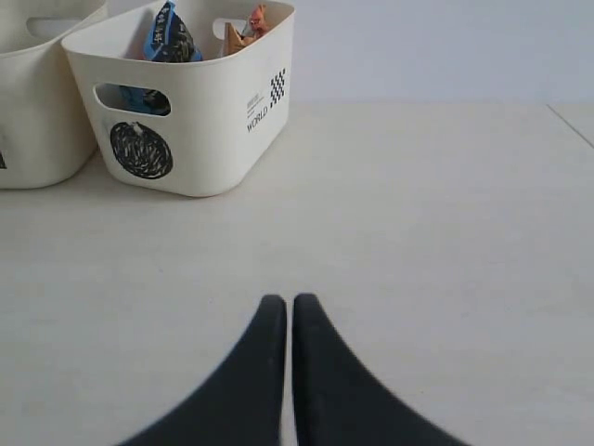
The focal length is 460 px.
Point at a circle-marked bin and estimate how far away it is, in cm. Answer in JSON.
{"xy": [199, 150], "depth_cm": 42.9}
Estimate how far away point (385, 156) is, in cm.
53.8
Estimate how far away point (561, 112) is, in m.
0.634
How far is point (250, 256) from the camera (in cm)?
39.7
